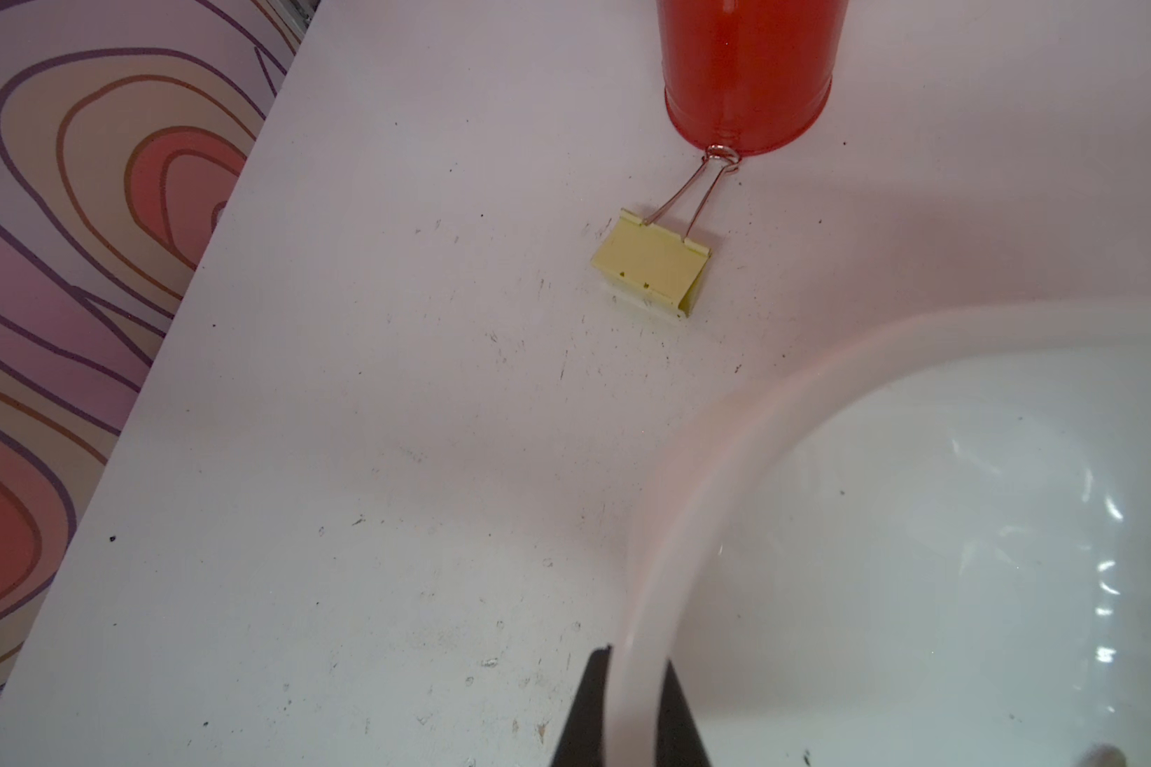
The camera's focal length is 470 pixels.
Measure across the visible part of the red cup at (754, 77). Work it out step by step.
Real size ≈ 8.3 cm
Opposite edges: (664, 77), (831, 77)
Size in pixels = 831 - 664 = 167 px
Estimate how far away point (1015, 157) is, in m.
0.228
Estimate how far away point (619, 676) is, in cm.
7.5
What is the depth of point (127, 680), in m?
0.243
